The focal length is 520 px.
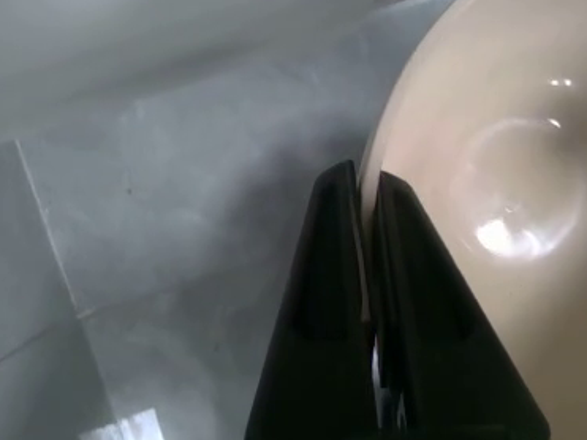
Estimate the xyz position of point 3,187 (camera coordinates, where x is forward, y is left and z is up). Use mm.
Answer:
(635, 348, 40)

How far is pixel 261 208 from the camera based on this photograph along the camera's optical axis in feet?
2.283

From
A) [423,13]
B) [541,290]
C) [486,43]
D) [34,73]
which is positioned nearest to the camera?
[486,43]

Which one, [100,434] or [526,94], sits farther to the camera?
[100,434]

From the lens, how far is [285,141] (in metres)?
0.682

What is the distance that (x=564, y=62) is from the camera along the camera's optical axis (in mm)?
153

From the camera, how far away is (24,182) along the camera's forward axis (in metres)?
0.676

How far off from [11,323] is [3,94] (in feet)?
0.985

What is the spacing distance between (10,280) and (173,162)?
0.771 feet

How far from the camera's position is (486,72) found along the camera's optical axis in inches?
5.85

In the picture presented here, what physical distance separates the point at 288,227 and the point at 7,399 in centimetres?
37.2

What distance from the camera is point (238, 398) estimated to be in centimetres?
73.6

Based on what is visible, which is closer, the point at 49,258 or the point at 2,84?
the point at 2,84

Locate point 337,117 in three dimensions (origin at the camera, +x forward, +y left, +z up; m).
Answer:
(0.677, -0.060, 0.136)

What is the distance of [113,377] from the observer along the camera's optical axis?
732 millimetres

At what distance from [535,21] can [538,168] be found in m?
0.053

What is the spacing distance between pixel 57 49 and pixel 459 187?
0.926 feet

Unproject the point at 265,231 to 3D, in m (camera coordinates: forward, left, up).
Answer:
(0.701, 0.037, -0.015)

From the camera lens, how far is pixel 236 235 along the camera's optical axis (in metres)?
0.701

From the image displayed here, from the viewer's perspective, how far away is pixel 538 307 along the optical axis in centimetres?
17.4

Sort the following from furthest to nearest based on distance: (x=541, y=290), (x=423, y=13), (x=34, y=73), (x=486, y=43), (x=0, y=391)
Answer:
(x=423, y=13), (x=0, y=391), (x=34, y=73), (x=541, y=290), (x=486, y=43)

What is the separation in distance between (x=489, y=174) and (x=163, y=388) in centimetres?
66.6
